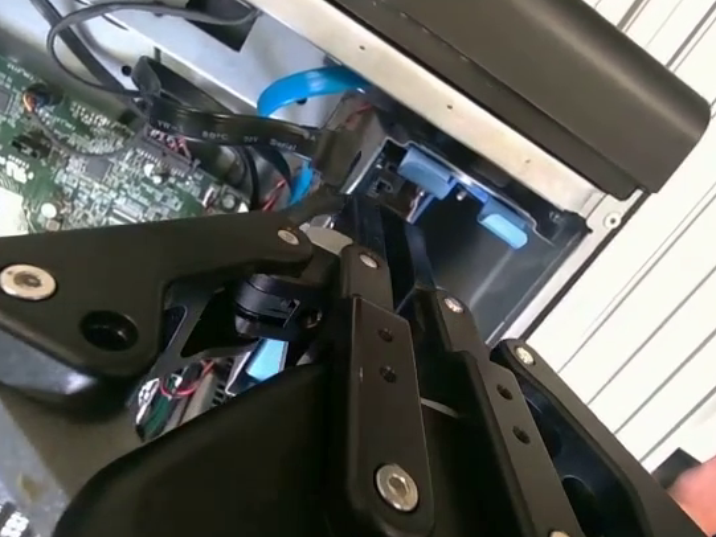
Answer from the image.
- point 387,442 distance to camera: 0.072 metres.
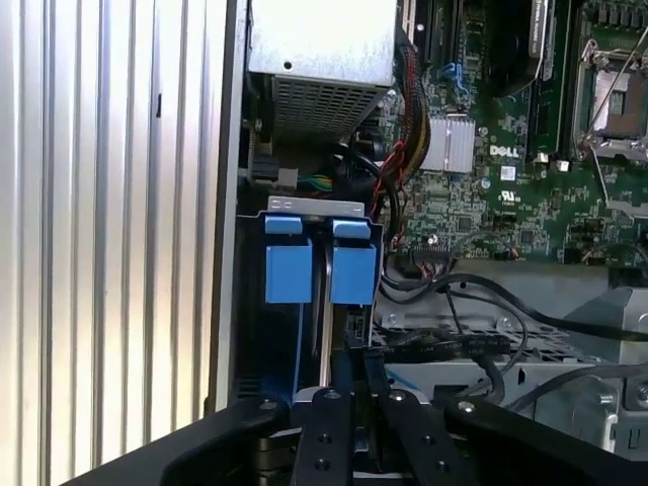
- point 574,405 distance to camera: 0.230 metres.
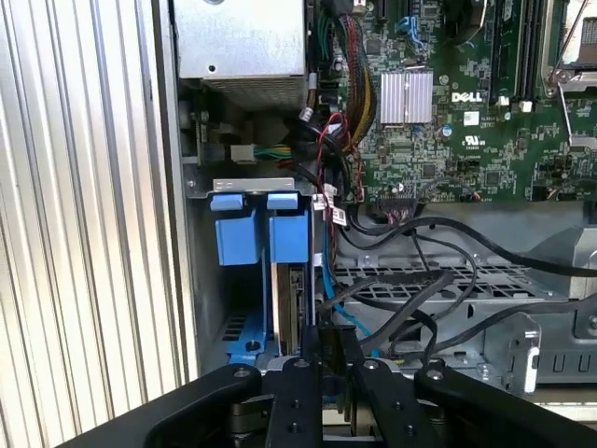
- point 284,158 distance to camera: 0.270 metres.
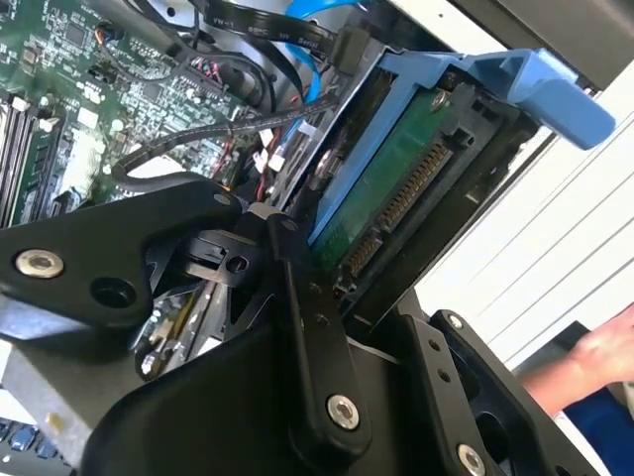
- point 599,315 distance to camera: 0.526 metres.
